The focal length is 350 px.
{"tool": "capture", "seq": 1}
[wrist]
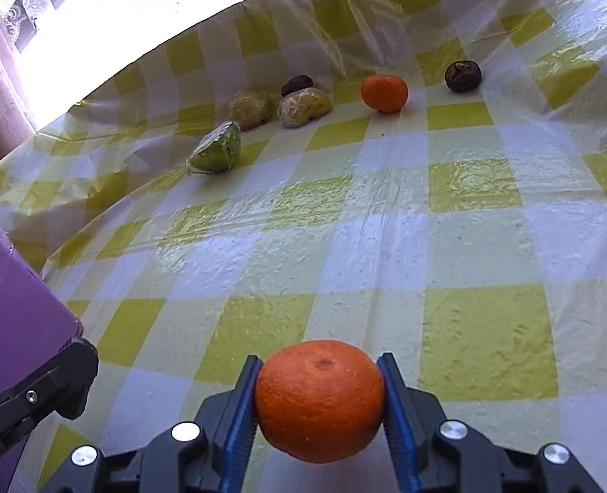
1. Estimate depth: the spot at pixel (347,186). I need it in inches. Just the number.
9.8
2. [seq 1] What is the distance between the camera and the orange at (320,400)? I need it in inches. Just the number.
3.4
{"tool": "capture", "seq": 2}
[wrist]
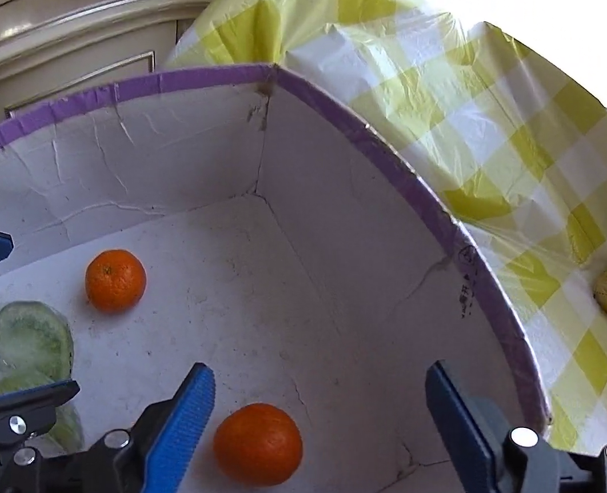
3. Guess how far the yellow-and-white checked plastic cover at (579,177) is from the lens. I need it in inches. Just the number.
12.3
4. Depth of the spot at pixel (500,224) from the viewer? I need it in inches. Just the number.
12.4
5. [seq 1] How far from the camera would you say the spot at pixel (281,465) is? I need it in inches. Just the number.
4.8
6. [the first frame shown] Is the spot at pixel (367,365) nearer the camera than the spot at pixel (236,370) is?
Yes
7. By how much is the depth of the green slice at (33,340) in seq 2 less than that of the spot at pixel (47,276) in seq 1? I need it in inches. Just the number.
9.2
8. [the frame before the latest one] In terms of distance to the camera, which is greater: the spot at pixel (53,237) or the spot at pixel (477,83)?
spot at pixel (53,237)
